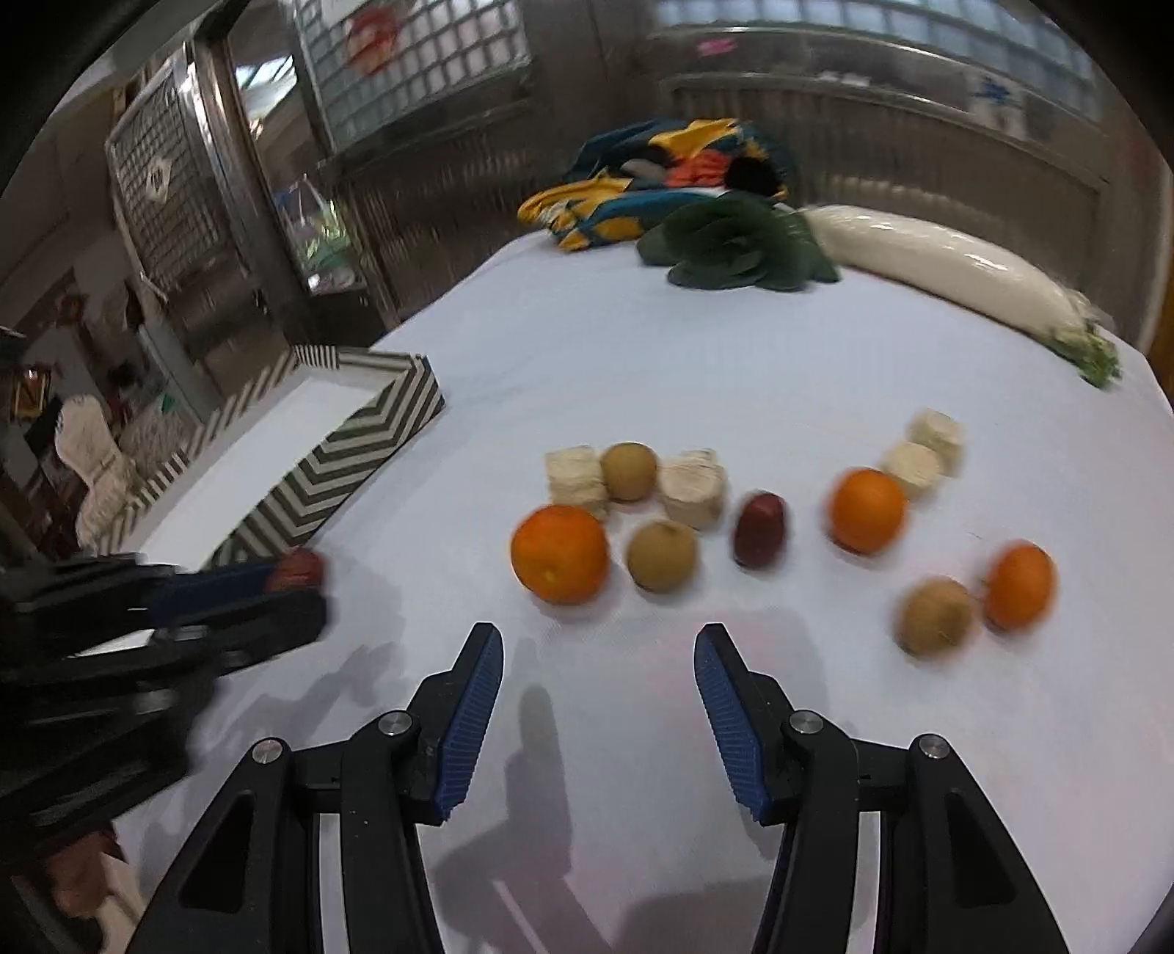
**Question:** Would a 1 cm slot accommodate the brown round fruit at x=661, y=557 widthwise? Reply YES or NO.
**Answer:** NO

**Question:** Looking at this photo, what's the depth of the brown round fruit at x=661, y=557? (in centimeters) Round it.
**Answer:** 15

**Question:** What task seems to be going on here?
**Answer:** Picking up small food items, probably to put in the tray

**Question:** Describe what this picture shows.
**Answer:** A gripper's open jaws face a white-covered table with orange fruits, round brown items, pale chunks and a dark red oval item, while another gripper at the left holds a small reddish item near a striped tray, and a long white vegetable, dark green leaves and a colourful cloth lie at the back.

